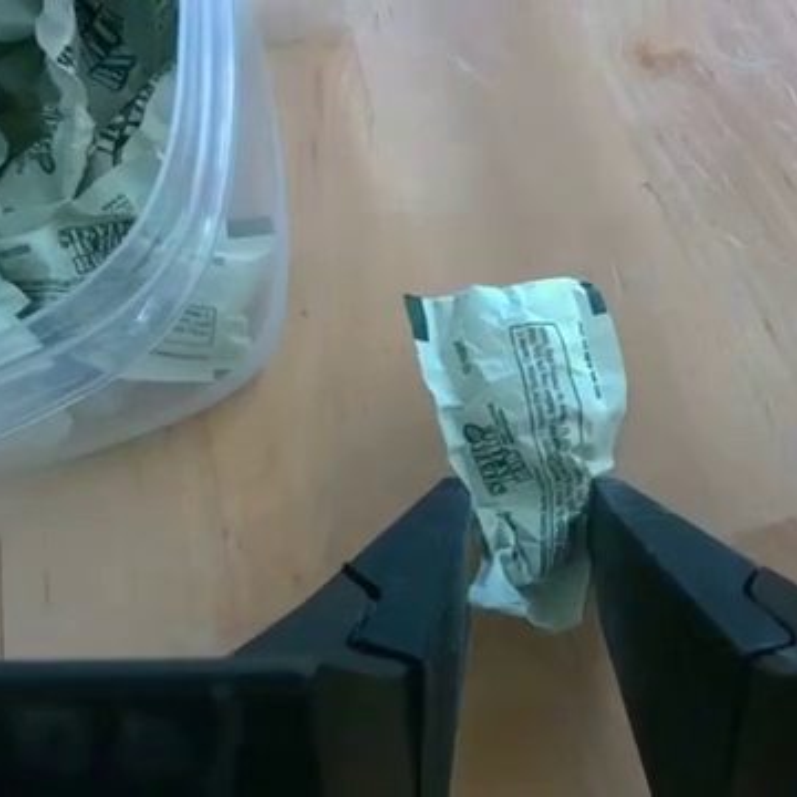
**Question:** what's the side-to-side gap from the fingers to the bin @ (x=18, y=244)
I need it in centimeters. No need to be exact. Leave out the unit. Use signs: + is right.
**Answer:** -8

